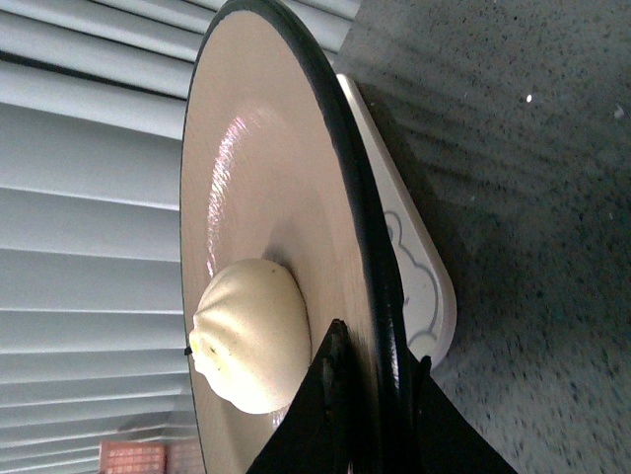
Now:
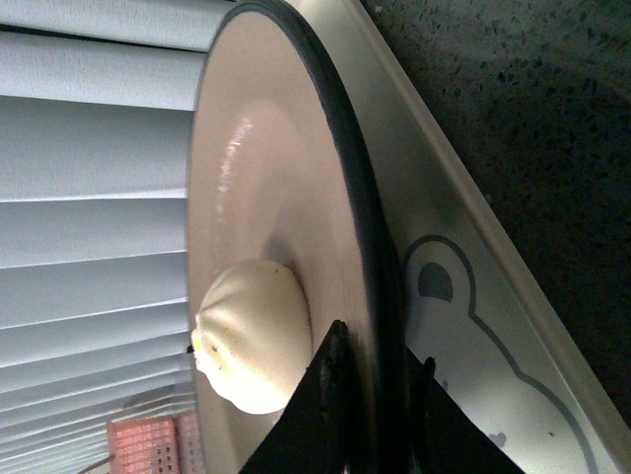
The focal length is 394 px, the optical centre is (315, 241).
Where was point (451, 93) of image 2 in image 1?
[410, 141]
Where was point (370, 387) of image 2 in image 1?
on the gripper
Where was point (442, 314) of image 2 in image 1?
[398, 250]
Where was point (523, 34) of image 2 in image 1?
[438, 116]
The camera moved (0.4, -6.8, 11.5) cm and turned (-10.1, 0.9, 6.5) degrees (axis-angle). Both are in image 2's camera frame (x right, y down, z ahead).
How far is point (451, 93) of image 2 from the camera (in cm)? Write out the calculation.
In image 1: (410, 141)
Lens distortion: small
With the camera's turn undone = (410, 141) rotated by (10.1, -0.9, -6.5) degrees = (393, 53)
Parallax in x = 393 - 451 = -58 px
Pixels from centre = 393 - 315 = 78 px
Depth = (focal length × move right - pixels from centre × move ahead) / parallax = (394 × 0.4 - 78 × 11.5) / (-58) = (157.6 - 897) / (-58) = -739.4 / (-58) = 12.7 cm
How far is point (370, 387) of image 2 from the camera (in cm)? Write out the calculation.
In image 1: it moves with the camera, so can't triangulate
Estimated depth ≈ 6.9 cm
